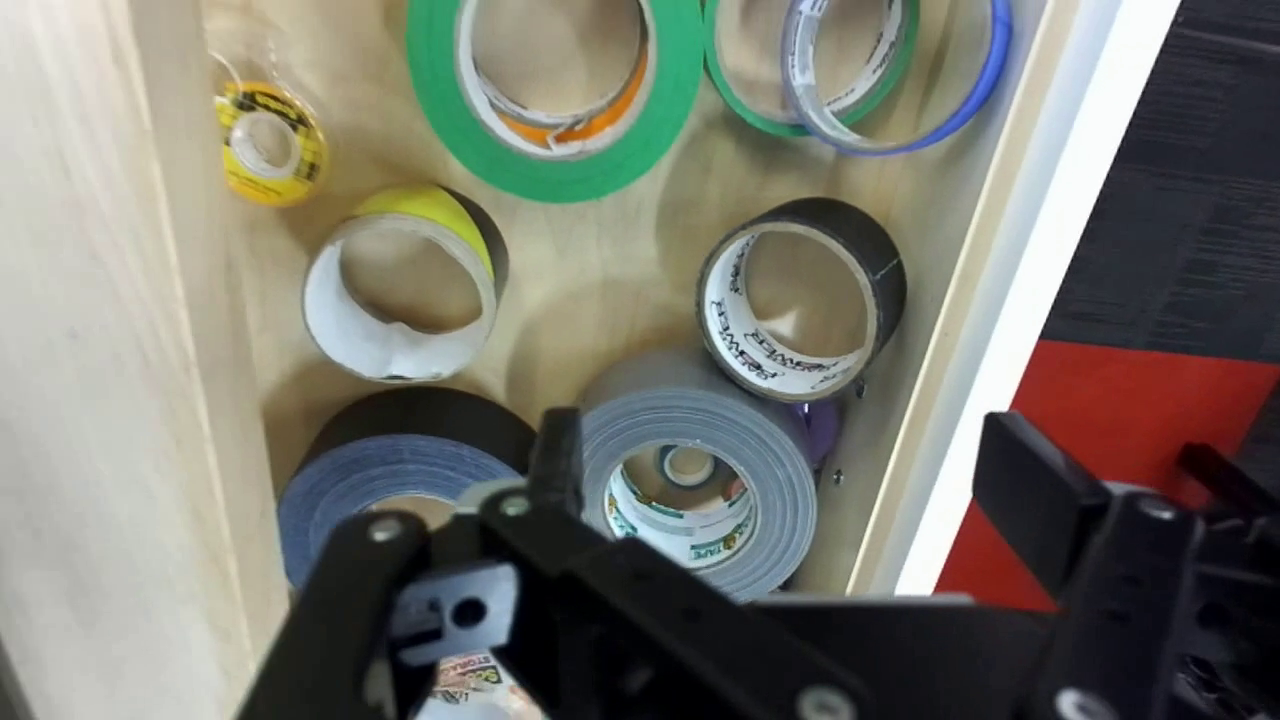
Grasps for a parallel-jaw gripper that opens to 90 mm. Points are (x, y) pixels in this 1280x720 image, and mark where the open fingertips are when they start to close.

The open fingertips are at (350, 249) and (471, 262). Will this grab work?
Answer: No

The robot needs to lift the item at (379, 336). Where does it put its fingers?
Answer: [[323, 229], [498, 329]]

